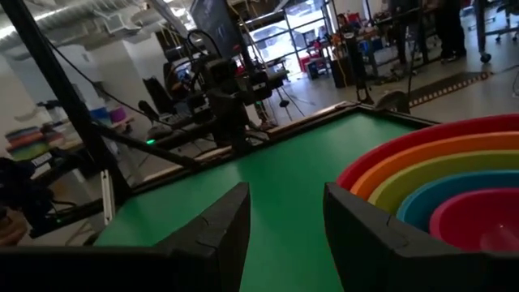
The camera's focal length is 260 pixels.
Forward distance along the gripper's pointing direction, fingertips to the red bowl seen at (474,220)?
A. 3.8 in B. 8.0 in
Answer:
A. 3.8 in
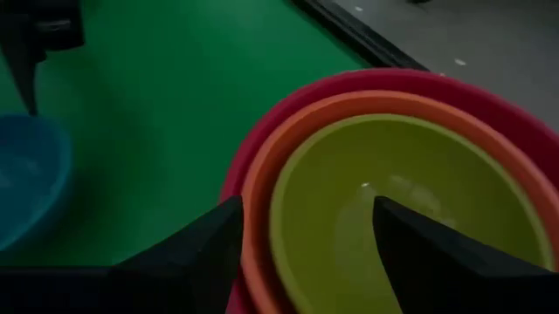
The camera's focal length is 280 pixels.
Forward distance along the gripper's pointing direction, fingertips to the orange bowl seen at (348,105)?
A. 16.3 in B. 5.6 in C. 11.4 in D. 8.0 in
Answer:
B. 5.6 in
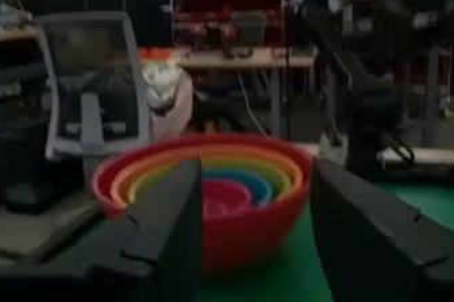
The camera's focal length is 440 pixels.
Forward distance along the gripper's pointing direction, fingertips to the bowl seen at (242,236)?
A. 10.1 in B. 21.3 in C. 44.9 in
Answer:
A. 10.1 in
